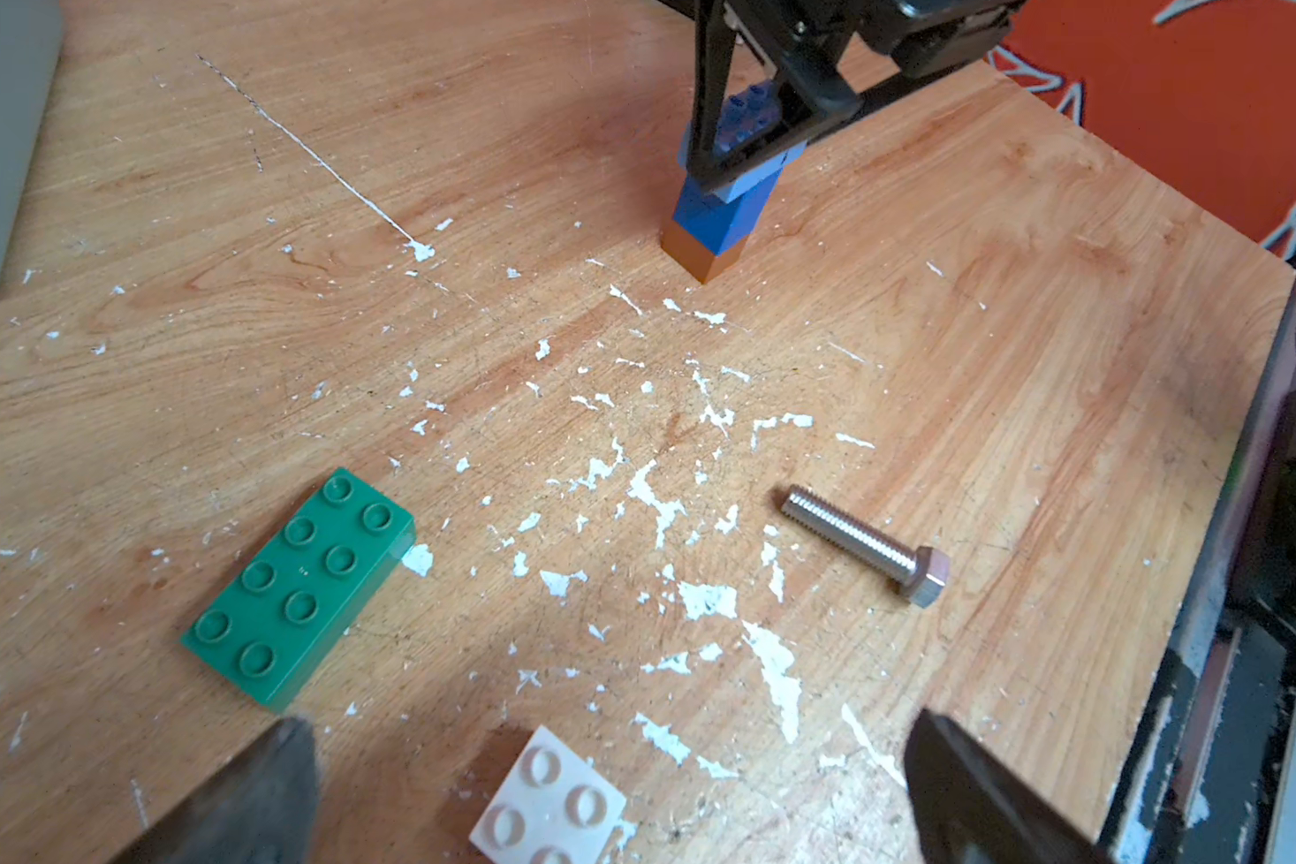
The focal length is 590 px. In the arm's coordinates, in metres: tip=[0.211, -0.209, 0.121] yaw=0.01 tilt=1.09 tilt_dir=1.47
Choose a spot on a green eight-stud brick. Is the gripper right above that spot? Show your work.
Green eight-stud brick: pixel (268, 632)
Spot straight below the gripper: (542, 787)
Gap right in the picture ≈ -0.083 m
Gap up in the picture ≈ 0.037 m
Picture right, in the arm's axes = (cos(yaw), sin(yaw)) = (cos(0.01), sin(0.01)) = (1.000, 0.010)
Picture up, in the arm's axes = (-sin(yaw), cos(yaw)) = (-0.010, 1.000)
Move = gap right · picture right + gap up · picture up = -0.083 · (1.000, 0.010) + 0.037 · (-0.010, 1.000) = (-0.083, 0.036) m
New position = tip + move = (0.211, -0.209) + (-0.083, 0.036) = (0.128, -0.173) m
Length of the move = √((-0.083)² + 0.036²) = 0.090 m
Lined up (within 0.02 m)? 0.090 ≥ 0.02, so no
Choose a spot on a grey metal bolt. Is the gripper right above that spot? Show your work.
Grey metal bolt: pixel (909, 566)
Spot straight below the gripper: (542, 787)
Gap right in the picture ≈ 0.141 m
Gap up in the picture ≈ 0.072 m
Picture right, in the arm's axes = (cos(yaw), sin(yaw)) = (cos(0.01), sin(0.01)) = (1.000, 0.010)
Picture up, in the arm's axes = (-sin(yaw), cos(yaw)) = (-0.010, 1.000)
Move = gap right · picture right + gap up · picture up = 0.141 · (1.000, 0.010) + 0.072 · (-0.010, 1.000) = (0.140, 0.073) m
New position = tip + move = (0.211, -0.209) + (0.140, 0.073) = (0.351, -0.136) m
Length of the move = √(0.140² + 0.073²) = 0.158 m
Lined up (within 0.02 m)? 0.158 ≥ 0.02, so no
